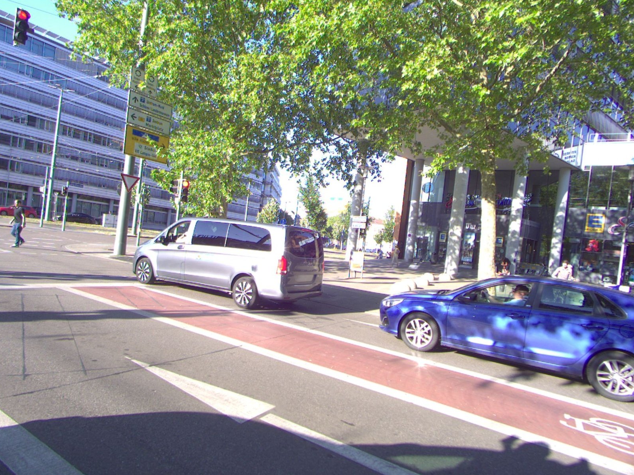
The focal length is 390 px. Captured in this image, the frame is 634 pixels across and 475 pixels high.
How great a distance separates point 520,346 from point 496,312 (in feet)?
1.84

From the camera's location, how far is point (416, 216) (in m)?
37.2

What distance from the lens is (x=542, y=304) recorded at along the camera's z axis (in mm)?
5864

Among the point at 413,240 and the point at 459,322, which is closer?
the point at 459,322

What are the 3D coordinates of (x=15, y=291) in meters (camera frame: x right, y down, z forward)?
(-5.63, 0.98, 7.14)

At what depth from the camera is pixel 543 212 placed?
3583 cm

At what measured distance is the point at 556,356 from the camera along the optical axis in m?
5.61

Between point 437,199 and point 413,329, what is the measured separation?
124 feet

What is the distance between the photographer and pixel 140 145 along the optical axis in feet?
54.7

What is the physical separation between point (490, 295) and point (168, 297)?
21.3ft

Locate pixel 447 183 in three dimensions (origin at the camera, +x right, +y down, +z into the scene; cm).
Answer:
(1333, -533, 4055)

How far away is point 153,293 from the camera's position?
29.2 ft

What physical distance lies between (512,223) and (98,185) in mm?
60759

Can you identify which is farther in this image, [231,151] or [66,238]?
[66,238]

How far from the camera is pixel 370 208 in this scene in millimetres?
46591

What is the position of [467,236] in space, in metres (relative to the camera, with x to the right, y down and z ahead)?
(13.44, -0.07, 35.24)

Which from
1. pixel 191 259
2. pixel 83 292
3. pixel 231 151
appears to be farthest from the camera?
pixel 231 151

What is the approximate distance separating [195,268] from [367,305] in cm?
460

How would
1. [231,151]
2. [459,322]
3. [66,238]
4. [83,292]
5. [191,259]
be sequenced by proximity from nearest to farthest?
[459,322] < [83,292] < [191,259] < [231,151] < [66,238]

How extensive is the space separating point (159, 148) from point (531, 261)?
105 ft

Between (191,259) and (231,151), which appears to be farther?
(231,151)

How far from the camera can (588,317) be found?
18.1 feet

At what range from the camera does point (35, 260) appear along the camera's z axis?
12.1 meters
